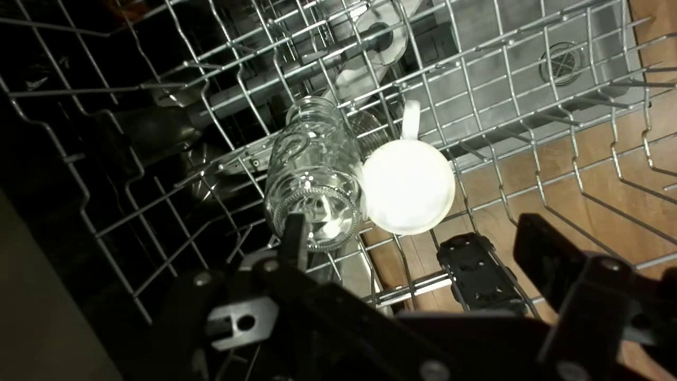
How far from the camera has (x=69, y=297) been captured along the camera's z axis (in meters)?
0.165

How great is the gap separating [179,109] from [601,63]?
1.396 feet

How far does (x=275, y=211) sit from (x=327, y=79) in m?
0.175

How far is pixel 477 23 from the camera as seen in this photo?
389mm

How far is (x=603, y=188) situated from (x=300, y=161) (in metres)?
0.354

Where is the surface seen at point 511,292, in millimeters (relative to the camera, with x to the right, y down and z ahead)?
(144, 86, 328)

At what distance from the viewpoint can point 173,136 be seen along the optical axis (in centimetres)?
37.8

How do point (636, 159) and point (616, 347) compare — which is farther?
point (636, 159)

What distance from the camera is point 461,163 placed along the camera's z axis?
426 mm

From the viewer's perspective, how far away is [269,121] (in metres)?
0.422

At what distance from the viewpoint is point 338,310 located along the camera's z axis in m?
0.089

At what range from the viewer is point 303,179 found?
0.854 ft

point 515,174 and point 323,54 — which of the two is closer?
point 323,54

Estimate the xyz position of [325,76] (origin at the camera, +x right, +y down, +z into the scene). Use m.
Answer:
(-0.015, -0.113, 0.380)

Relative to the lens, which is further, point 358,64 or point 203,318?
point 358,64

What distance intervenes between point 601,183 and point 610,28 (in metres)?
0.160

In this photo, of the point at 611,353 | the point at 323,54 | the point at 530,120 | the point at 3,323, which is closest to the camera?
the point at 611,353

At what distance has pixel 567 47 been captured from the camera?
38.8cm

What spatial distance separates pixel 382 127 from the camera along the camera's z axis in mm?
407

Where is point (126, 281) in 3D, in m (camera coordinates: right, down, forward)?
(-0.171, 0.072, 0.310)

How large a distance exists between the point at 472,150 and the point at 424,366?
14.33 inches

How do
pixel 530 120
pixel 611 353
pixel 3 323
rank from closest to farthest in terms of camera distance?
pixel 611 353 < pixel 3 323 < pixel 530 120

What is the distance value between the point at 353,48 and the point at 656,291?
0.310 meters
